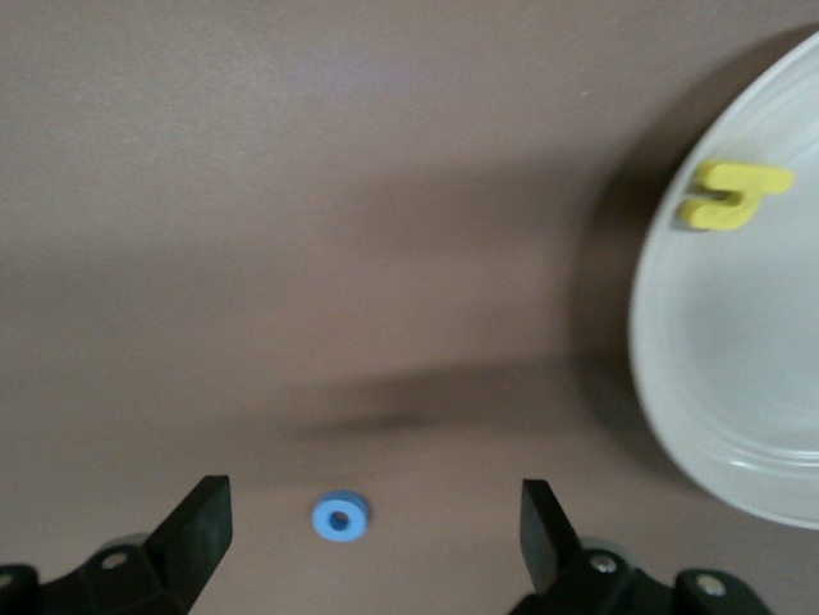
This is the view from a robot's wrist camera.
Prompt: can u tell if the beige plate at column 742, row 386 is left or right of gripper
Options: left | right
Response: right

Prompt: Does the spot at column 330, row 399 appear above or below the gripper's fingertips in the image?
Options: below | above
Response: above

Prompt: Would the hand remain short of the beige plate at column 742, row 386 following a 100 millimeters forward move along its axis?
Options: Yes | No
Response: No

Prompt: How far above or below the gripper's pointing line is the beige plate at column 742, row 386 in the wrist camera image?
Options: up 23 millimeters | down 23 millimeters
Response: up 23 millimeters

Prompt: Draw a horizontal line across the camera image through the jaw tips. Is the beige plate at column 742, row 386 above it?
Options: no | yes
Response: yes

